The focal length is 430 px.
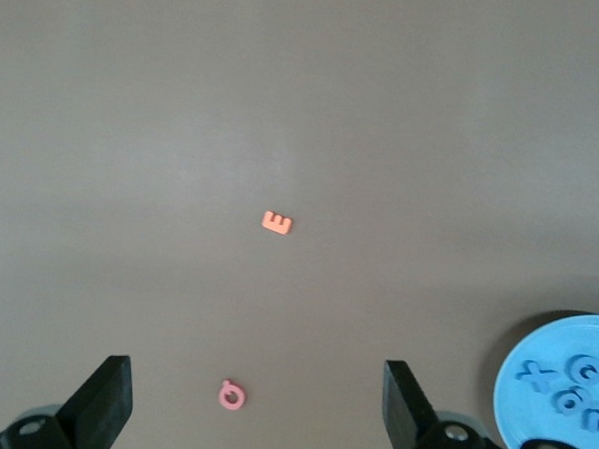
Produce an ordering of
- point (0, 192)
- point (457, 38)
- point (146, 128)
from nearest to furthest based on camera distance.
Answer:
1. point (457, 38)
2. point (146, 128)
3. point (0, 192)

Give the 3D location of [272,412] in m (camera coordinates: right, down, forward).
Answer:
(-0.035, 0.238, 0.544)

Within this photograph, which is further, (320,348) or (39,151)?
(39,151)

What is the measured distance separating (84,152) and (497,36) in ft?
1.714

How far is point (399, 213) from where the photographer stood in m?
0.502

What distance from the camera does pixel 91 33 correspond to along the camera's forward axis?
546 millimetres

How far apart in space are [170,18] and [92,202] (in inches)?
10.19

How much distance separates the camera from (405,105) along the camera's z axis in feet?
1.615

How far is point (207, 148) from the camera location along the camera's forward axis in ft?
1.747

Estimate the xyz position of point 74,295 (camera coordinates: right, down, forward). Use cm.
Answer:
(-30.8, 9.7, 57.8)

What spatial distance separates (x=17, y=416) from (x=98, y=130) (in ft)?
1.409

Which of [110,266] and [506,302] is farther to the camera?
[110,266]

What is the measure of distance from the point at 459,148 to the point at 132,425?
551mm

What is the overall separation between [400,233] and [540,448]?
41.1cm

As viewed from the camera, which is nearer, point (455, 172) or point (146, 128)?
point (455, 172)

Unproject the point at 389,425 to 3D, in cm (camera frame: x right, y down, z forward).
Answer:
(2.9, 6.5, 14.1)

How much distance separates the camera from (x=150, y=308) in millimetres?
561

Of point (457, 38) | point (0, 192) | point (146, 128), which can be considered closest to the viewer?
point (457, 38)

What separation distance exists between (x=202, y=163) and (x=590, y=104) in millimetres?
441

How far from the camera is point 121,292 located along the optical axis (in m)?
0.566

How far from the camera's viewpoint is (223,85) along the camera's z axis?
0.524 metres

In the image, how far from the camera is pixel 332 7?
1.630 feet

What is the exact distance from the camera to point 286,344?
0.535 metres
